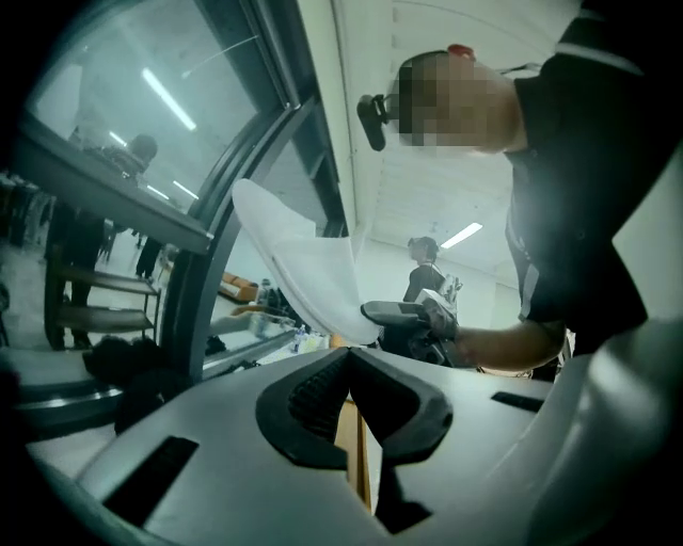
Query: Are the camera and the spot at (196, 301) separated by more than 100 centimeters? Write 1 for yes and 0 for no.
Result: 0
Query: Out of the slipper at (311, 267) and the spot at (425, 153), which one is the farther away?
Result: The spot at (425, 153) sits farther back.
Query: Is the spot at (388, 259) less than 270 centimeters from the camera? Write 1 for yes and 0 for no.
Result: 0
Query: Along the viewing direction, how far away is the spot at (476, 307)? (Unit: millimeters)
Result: Depth: 3610 millimeters.
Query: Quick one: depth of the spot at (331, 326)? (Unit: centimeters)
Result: The depth is 16.8 centimeters.
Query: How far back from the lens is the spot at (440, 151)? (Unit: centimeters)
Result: 147.8 centimeters.
